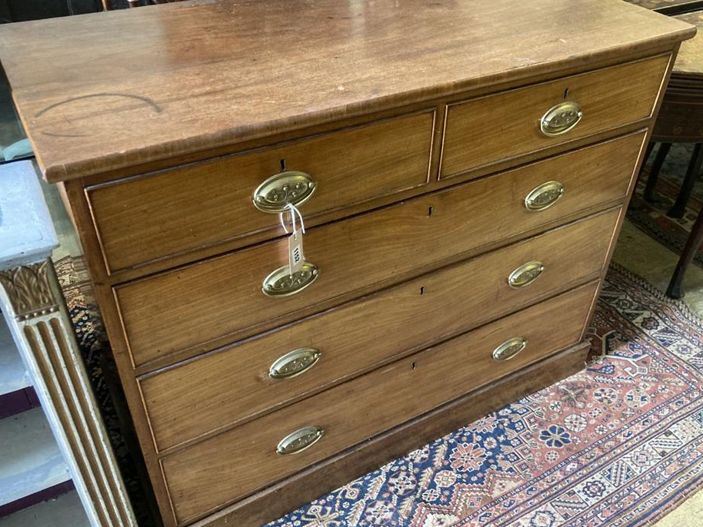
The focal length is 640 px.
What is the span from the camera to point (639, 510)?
144 centimetres

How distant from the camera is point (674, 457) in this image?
1.56 metres

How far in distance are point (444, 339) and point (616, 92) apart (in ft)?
2.04

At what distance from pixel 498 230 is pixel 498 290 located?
0.18m

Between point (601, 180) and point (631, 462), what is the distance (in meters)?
0.70

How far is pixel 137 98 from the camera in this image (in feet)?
3.14

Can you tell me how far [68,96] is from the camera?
3.15 ft

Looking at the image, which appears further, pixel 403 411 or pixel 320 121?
pixel 403 411

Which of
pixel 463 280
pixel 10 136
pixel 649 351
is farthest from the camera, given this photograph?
pixel 10 136

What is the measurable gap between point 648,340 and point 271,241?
137cm

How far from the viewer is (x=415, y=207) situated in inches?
45.8

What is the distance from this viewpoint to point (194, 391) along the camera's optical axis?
3.62ft

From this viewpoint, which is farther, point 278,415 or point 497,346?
point 497,346

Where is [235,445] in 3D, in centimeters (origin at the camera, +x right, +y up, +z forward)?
(-23, -36, 123)

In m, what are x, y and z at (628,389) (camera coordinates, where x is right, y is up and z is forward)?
(0.76, -0.35, 1.75)

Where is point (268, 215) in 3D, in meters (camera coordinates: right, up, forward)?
(-0.13, 0.08, 1.00)

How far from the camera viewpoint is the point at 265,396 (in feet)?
3.95

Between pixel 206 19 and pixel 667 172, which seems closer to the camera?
pixel 206 19

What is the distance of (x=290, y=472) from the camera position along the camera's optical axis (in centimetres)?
138

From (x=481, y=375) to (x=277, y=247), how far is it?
2.53ft

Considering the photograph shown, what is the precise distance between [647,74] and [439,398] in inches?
33.2

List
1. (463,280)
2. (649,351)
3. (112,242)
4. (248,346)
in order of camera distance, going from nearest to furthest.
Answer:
1. (112,242)
2. (248,346)
3. (463,280)
4. (649,351)

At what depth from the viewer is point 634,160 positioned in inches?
56.2
